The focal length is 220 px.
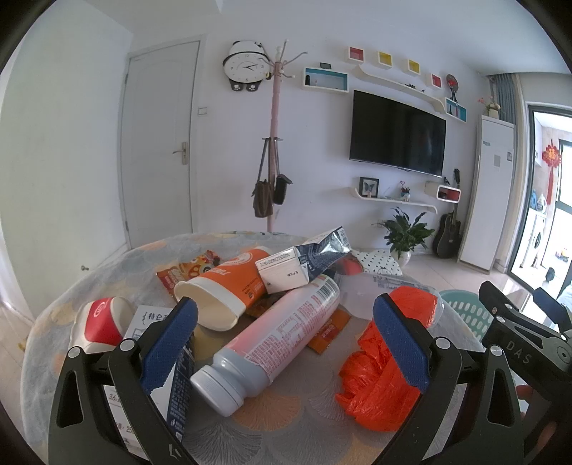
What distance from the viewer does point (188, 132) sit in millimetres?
1592

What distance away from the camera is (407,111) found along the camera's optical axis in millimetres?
1538

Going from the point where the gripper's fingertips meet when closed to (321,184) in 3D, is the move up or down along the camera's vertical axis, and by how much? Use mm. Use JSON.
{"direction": "up", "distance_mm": 475}

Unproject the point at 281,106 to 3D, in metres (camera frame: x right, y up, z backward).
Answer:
(-0.034, 1.053, -1.550)

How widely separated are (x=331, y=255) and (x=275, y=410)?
0.180 metres

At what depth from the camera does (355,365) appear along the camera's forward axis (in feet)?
0.481

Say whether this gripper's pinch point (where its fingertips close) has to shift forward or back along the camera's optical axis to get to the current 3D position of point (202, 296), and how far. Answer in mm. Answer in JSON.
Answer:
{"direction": "forward", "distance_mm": 58}

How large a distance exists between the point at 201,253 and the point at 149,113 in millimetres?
1960

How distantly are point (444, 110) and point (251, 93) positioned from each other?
1896 mm

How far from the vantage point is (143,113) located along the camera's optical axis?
58.08 inches

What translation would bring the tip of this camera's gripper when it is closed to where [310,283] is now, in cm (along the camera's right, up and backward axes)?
(2.4, -1.2, -8.4)

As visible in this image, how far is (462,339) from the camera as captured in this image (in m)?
0.190

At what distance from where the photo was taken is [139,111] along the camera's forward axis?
146.1cm

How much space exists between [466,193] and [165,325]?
9.497 feet

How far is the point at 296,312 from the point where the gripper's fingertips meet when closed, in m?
0.058

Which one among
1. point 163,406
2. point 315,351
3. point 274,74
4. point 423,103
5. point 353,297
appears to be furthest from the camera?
point 423,103

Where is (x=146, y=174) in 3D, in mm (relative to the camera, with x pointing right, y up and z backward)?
(-1292, 582, -1680)

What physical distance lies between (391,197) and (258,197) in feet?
4.107

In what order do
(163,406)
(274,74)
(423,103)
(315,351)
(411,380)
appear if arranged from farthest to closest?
(423,103)
(274,74)
(315,351)
(163,406)
(411,380)

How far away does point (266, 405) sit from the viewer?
0.135 m

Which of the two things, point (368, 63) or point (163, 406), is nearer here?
point (163, 406)

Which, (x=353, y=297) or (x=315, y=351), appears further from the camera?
(x=353, y=297)

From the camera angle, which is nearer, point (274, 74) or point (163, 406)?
point (163, 406)

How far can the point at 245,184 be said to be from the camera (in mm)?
1779

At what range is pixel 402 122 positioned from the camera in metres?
1.580

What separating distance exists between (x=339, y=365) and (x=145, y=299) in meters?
0.231

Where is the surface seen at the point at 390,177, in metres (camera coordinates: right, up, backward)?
(0.967, 0.548, -1.820)
